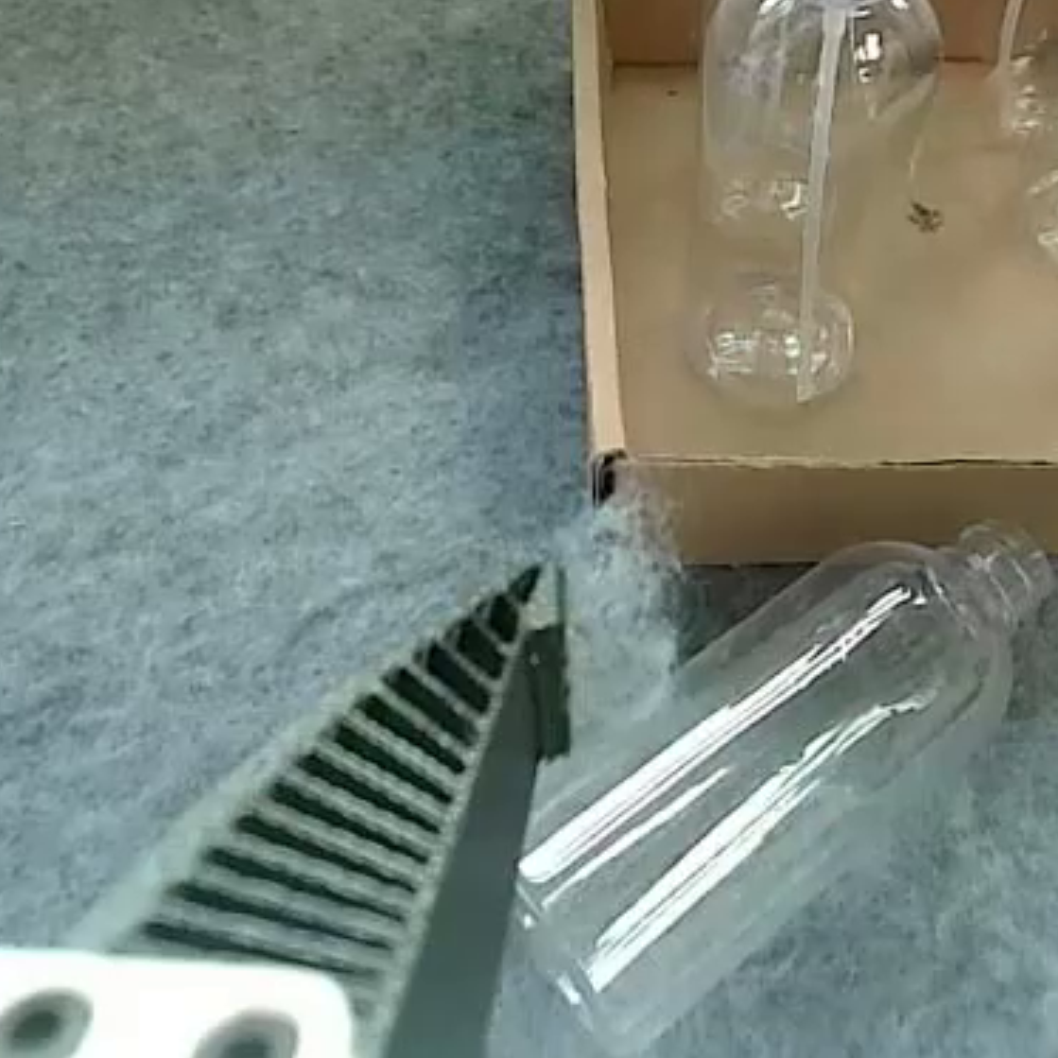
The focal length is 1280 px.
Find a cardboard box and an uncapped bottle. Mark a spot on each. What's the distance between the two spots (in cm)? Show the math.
Cardboard box: at (1011, 506), depth ≈ 24.2 cm
Uncapped bottle: at (750, 784), depth ≈ 23.3 cm
Gap across the image ≈ 7.1 cm
Depth gap = 24.2 - 23.3 = 0.9 cm
Total distance = sqrt(gap across the image^2 + depth gap^2) = sqrt(7.1^2 + 0.9^2) = 7.2 cm
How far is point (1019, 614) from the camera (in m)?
0.25
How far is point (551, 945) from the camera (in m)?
0.22
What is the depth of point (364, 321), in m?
0.29
